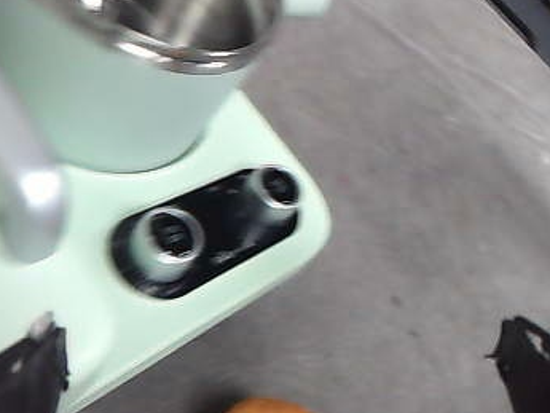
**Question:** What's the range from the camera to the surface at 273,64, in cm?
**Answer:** approximately 62 cm

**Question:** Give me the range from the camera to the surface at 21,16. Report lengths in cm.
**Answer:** approximately 32 cm

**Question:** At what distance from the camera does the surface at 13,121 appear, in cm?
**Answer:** approximately 29 cm

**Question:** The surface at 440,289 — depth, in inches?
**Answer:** approximately 22 in

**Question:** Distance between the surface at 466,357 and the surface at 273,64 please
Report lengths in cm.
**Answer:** approximately 29 cm

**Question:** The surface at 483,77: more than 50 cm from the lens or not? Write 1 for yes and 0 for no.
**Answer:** 1

